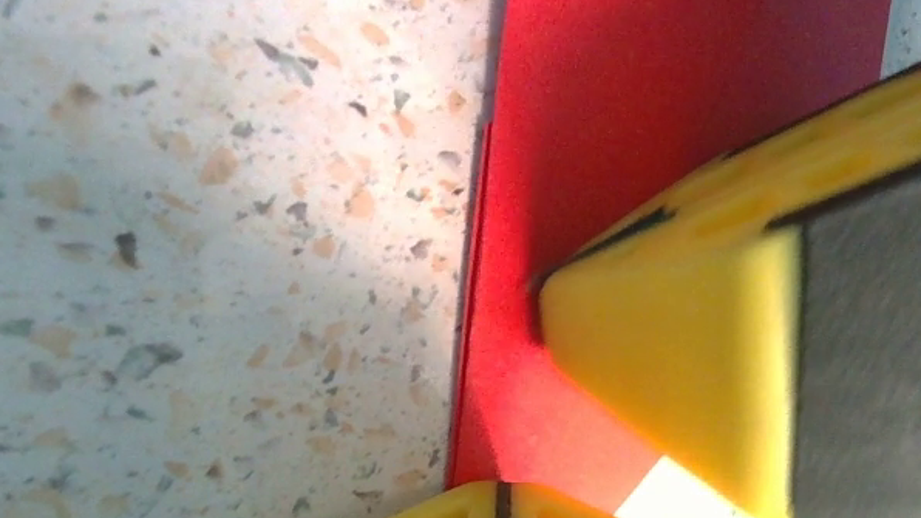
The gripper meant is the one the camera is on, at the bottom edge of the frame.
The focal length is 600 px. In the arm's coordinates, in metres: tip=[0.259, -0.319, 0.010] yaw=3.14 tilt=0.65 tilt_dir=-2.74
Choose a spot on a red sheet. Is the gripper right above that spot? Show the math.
Red sheet: pixel (660, 45)
Where the gripper would land: (493, 509)
Gap right in the picture ≈ 0.031 m
Gap up in the picture ≈ 0.072 m
Picture right, in the arm's axes = (cos(yaw), sin(yaw)) = (cos(3.14), sin(3.14)) = (-1.000, 0.002)
Picture up, in the arm's axes = (-sin(yaw), cos(yaw)) = (-0.002, -1.000)
Move = gap right × picture right + gap up × picture up = 0.031 × (-1.000, 0.002) + 0.072 × (-0.002, -1.000) = (-0.031, -0.072) m
Target = tip + move = (0.259, -0.319) + (-0.031, -0.072) = (0.228, -0.391) m
Length of the move = √((-0.031)² + (-0.072)²) = 0.078 m
Lined up (within 0.02 m)? 0.078 ≥ 0.02, so no
